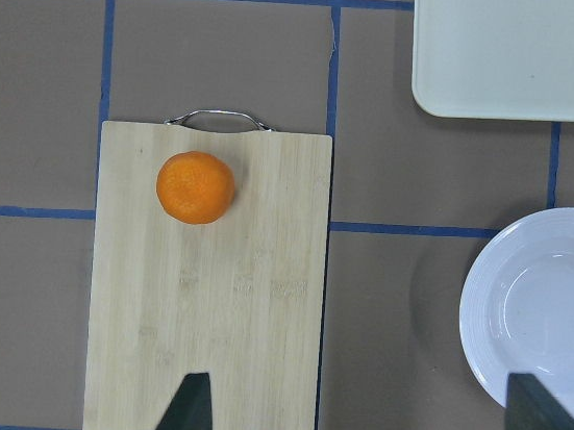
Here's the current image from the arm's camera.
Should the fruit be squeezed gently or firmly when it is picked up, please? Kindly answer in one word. Gently
Tell me the distance between point (27, 281) and the orange at pixel (196, 186). approximately 23.8 cm
Estimate the true distance between point (488, 381) and point (305, 136). approximately 31.5 cm
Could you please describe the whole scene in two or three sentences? An orange sits near the top of a light wooden cutting board with a metal handle. To the right are a white round plate and a white tray-like item, both partly out of view. Everything rests on a grey-brown surface marked with a grid of blue lines, and two dark gripper tips show at the bottom edge.
Determine whether the orange at pixel (196, 186) is located at a distance greater than 20 cm from the camera. Reply YES or NO. YES
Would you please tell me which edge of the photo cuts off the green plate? The plate is white rather than green, and it is cut off by the right edge.
